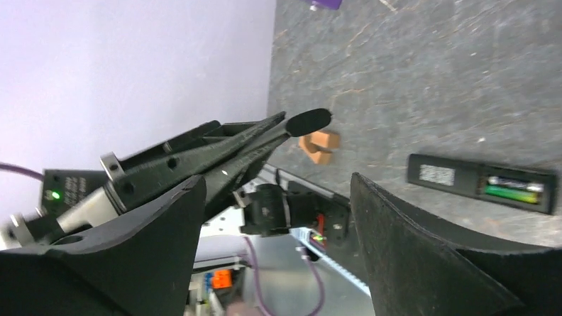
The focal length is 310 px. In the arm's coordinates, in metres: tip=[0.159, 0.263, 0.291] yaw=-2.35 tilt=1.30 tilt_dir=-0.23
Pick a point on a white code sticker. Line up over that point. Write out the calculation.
White code sticker: pixel (435, 174)
Going straight down, the gripper lands at: (545, 175)
Gap right in the image ≈ -0.103 m
Gap up in the image ≈ 0.001 m
Image right, in the arm's axes = (cos(yaw), sin(yaw)) = (cos(-2.35), sin(-2.35)) = (-0.703, -0.711)
Image up, in the arm's axes = (-sin(yaw), cos(yaw)) = (0.711, -0.703)
Move = gap right * image right + gap up * image up = -0.103 * (-0.703, -0.711) + 0.001 * (0.711, -0.703) = (0.073, 0.073) m
Target = tip + move = (0.159, 0.263) + (0.073, 0.073) = (0.232, 0.336) m
Distance to move = sqrt(0.073^2 + 0.073^2) = 0.103 m
Lined up before the move (within 0.02 m)? 0.103 >= 0.02, so no
